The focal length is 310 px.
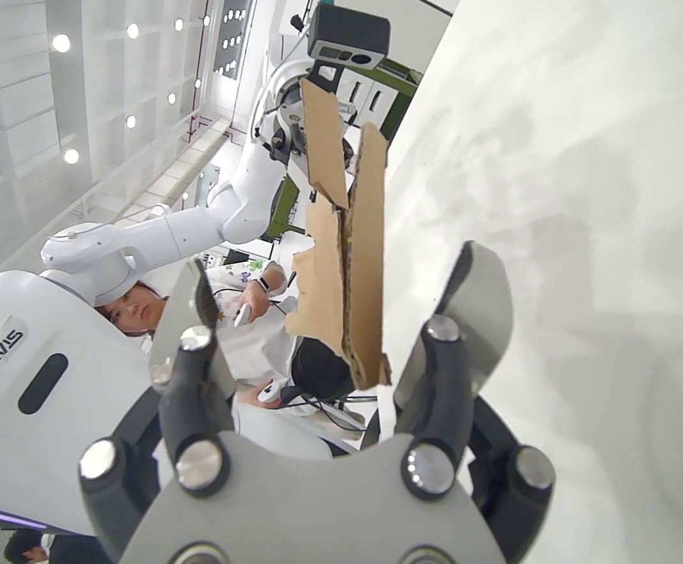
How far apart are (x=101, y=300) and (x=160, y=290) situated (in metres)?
0.400

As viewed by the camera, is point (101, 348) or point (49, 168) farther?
point (49, 168)

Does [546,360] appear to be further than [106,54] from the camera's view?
No

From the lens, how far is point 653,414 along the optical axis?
0.493 feet

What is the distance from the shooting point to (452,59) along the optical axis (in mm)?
427

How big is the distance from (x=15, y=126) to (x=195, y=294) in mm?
5322

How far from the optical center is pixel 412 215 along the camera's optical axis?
461 mm

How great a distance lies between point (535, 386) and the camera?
0.221 meters

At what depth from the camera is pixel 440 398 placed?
0.075 meters

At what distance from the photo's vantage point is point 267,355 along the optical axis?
96.0cm

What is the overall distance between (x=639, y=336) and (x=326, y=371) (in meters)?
0.749

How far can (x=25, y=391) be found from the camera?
0.301 meters

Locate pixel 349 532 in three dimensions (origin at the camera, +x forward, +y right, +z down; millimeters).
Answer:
(52, 1, 41)

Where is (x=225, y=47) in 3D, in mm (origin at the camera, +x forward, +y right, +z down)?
(4933, -2119, -4263)

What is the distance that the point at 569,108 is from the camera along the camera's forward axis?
22.9 cm

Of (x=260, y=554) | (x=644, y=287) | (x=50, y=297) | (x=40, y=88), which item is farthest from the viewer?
(x=40, y=88)

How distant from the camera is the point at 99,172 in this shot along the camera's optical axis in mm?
4319

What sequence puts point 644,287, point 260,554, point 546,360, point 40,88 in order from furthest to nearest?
point 40,88 > point 546,360 > point 644,287 > point 260,554

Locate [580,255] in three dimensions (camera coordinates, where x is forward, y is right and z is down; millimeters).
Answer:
(205, 164, -18)

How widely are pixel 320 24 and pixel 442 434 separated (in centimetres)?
29.1

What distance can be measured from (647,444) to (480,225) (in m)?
0.216

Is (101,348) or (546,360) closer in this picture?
(546,360)

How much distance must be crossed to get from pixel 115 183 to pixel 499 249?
19.749 feet
